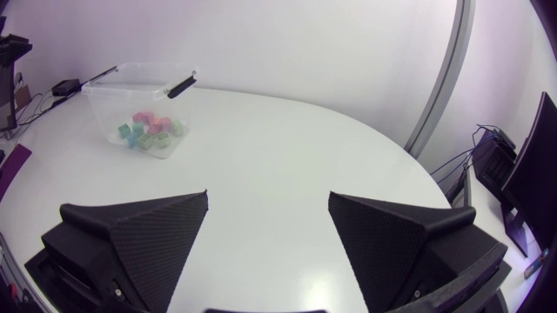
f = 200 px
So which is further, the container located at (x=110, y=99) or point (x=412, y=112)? point (x=412, y=112)
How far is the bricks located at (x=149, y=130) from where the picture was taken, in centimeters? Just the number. 35.9
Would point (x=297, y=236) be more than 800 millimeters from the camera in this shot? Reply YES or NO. NO
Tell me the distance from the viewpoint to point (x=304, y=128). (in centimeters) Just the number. 60.2
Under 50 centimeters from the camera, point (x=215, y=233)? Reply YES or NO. YES
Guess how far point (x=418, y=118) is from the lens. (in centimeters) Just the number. 76.1
